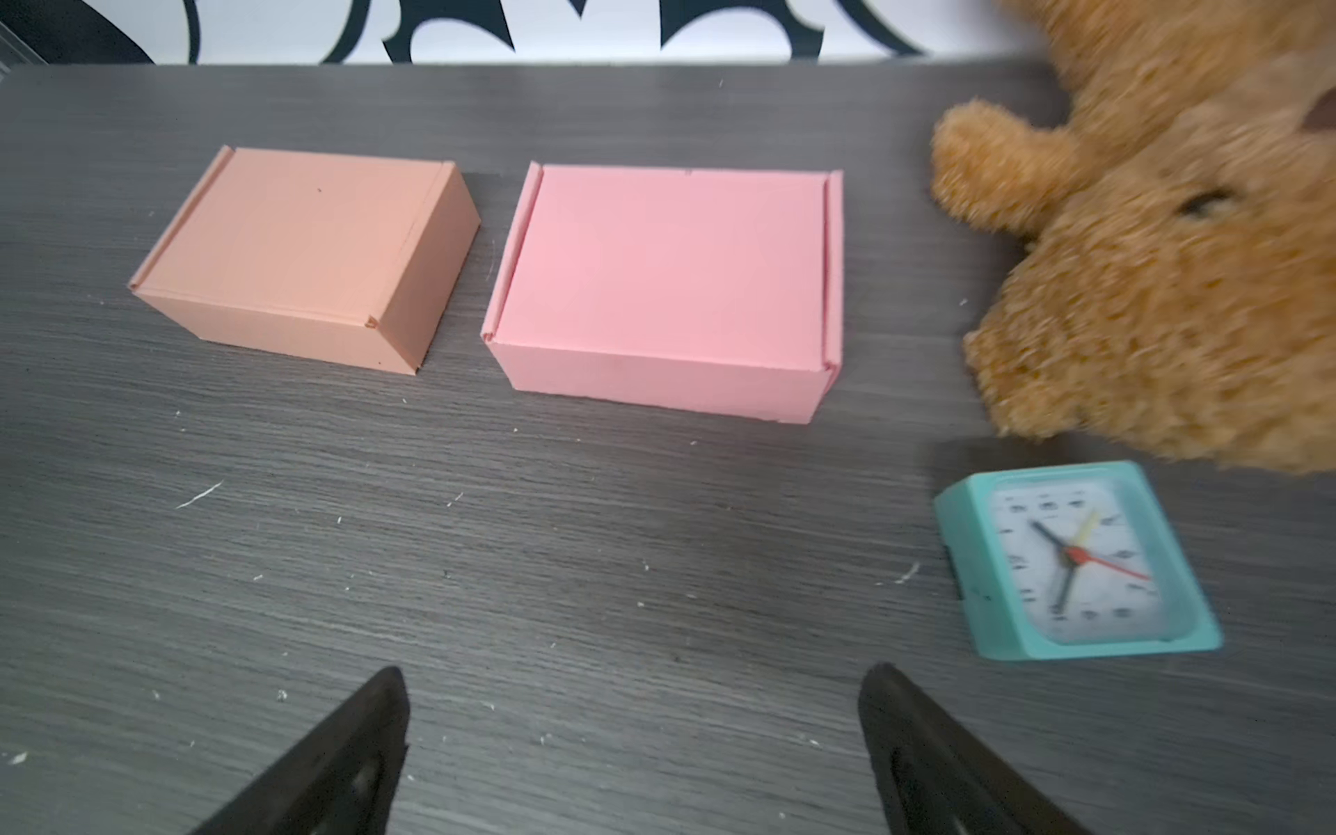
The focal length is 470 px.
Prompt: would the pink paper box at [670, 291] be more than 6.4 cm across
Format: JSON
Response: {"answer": true}

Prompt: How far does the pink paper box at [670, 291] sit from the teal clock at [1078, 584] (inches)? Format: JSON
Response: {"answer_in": 7.0}

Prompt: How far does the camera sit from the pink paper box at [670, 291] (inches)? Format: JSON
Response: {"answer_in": 8.2}

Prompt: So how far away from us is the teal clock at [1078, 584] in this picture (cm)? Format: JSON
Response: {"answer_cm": 15.7}

